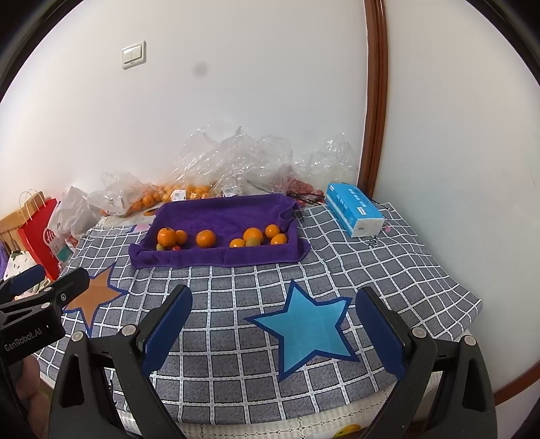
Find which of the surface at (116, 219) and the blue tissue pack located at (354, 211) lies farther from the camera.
The surface at (116, 219).
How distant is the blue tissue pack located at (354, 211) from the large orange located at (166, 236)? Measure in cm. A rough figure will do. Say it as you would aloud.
Forty centimetres.
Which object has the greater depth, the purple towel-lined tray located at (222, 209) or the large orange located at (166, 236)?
The purple towel-lined tray.
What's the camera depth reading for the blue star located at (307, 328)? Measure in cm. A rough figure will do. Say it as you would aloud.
Twenty-eight centimetres.
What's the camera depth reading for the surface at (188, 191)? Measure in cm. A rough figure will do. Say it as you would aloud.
Fifty-seven centimetres.
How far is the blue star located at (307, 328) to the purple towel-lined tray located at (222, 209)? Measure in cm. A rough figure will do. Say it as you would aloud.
Thirty-eight centimetres.
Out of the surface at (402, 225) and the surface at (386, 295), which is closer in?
The surface at (386, 295).
